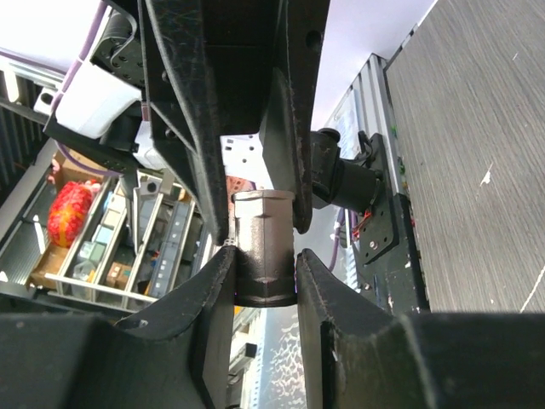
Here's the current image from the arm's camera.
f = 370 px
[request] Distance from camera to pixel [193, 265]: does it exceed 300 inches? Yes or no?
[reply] No.
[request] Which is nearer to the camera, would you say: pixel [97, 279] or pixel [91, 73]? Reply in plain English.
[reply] That would be pixel [91, 73].
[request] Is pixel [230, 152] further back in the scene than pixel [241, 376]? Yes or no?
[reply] No.
